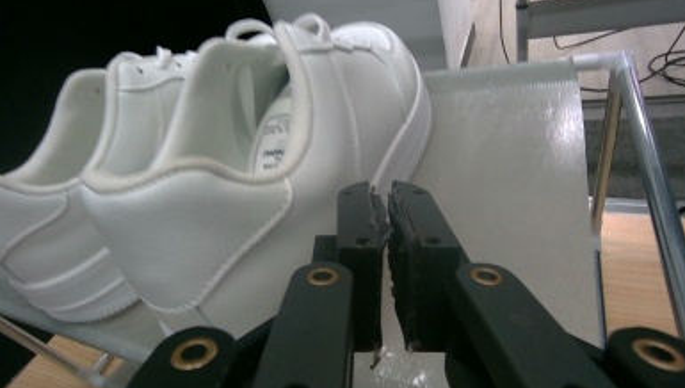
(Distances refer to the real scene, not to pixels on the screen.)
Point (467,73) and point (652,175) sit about 15.0 centimeters from each other.
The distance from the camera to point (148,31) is 127.3 centimeters.
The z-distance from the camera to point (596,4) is 131.8 centimeters.
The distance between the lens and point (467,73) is 29.6 centimeters.
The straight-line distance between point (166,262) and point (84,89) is 18.4 centimeters.
